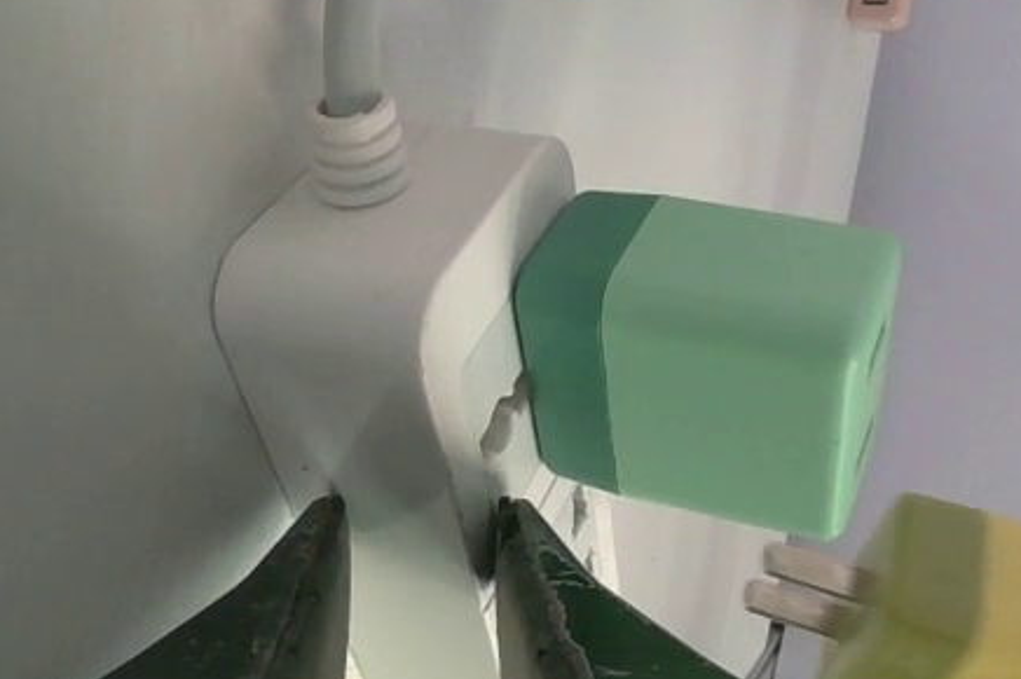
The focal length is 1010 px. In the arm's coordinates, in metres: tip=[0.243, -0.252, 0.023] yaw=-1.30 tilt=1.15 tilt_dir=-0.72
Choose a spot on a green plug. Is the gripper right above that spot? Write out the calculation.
Green plug: at (706, 312)
Spot straight below the gripper: (317, 493)
Error right in the picture: about 0.003 m
Error up in the picture: about 0.037 m
Picture right, in the arm's axes = (cos(yaw), sin(yaw)) = (cos(-1.30), sin(-1.30)) = (0.267, -0.964)
Picture up, in the arm's axes = (-sin(yaw), cos(yaw)) = (0.964, 0.267)
Move = error right * picture right + error up * picture up = 0.003 * (0.267, -0.964) + 0.037 * (0.964, 0.267) = (0.036, 0.007) m
New position = tip + move = (0.243, -0.252) + (0.036, 0.007) = (0.279, -0.245) m
Distance to move = sqrt(0.036^2 + 0.007^2) = 0.037 m
Lined up (within 0.02 m)? 0.037 >= 0.02, so no
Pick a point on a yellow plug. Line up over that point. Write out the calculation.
Yellow plug: at (982, 607)
Spot straight below the gripper: (317, 493)
Error right in the picture: about 0.028 m
Error up in the picture: about -0.009 m
Picture right, in the arm's axes = (cos(yaw), sin(yaw)) = (cos(-1.30), sin(-1.30)) = (0.267, -0.964)
Picture up, in the arm's axes = (-sin(yaw), cos(yaw)) = (0.964, 0.267)
Move = error right * picture right + error up * picture up = 0.028 * (0.267, -0.964) + (-0.009) * (0.964, 0.267) = (-0.001, -0.029) m
New position = tip + move = (0.243, -0.252) + (-0.001, -0.029) = (0.242, -0.281) m
Distance to move = sqrt((-0.001)^2 + (-0.029)^2) = 0.029 m
Lined up already (within 0.02 m)? 0.029 >= 0.02, so no
